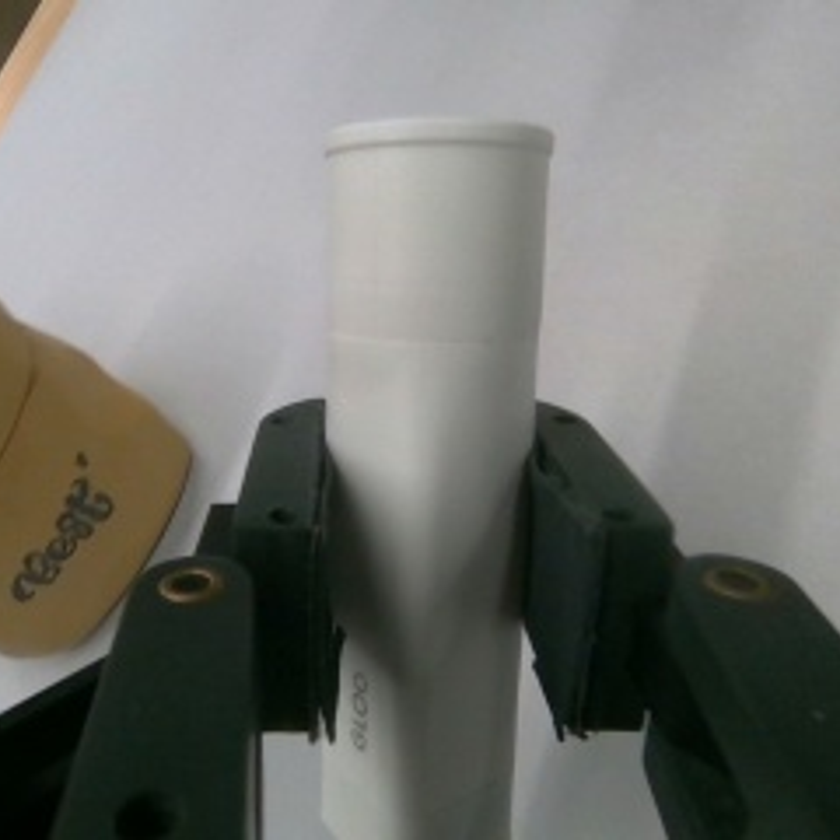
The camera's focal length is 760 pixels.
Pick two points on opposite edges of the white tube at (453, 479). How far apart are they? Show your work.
Real size ~ 2.1 cm
Edges: (337, 478), (519, 480)
Size in the image = sqrt((519 - 337)**2 + (480 - 478)**2) = 182 px
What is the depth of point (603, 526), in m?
0.072
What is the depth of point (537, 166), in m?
0.081
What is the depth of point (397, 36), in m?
0.250
